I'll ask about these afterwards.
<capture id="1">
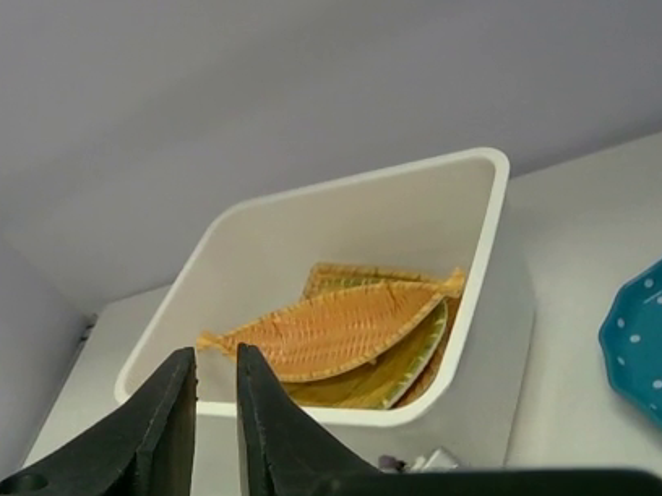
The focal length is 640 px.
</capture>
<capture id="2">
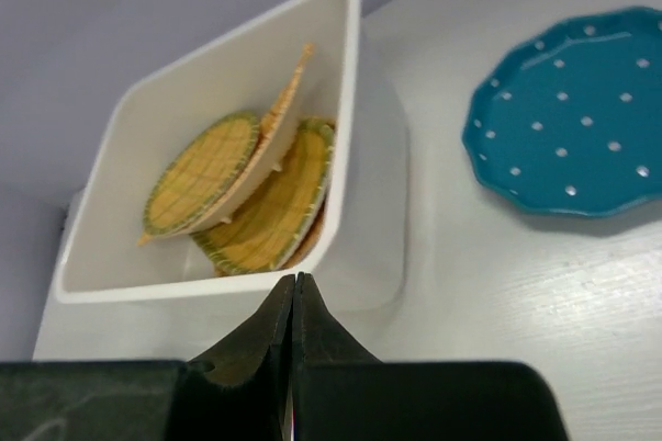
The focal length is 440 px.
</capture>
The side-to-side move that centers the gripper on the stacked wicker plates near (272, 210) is 3.5 centimetres left.
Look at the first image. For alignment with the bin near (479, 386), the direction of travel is right.
